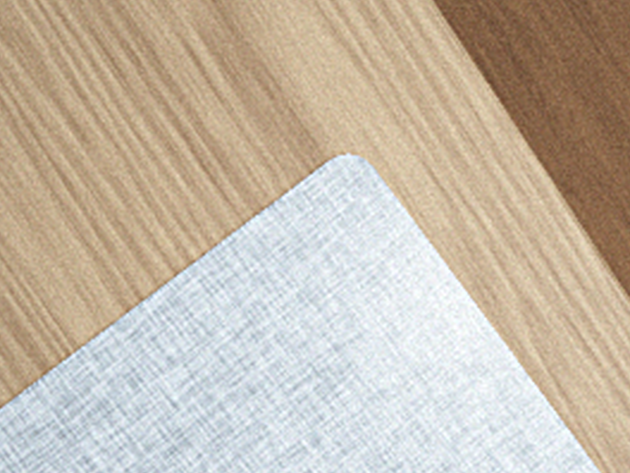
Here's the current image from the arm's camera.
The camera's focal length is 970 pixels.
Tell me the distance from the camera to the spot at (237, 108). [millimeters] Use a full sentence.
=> Seen from the camera, the spot at (237, 108) lies at a depth of 380 mm.
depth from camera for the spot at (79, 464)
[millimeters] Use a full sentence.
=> The z-distance from the camera to the spot at (79, 464) is 376 mm.
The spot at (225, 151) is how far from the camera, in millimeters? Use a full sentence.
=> Measured from the camera, the spot at (225, 151) is 380 mm away.
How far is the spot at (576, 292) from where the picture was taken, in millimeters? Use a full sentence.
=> The camera is separated from the spot at (576, 292) by 371 mm.
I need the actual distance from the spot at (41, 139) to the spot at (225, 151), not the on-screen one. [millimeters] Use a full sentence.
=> Measured in 3D, the distance from the spot at (41, 139) to the spot at (225, 151) is 71 mm.
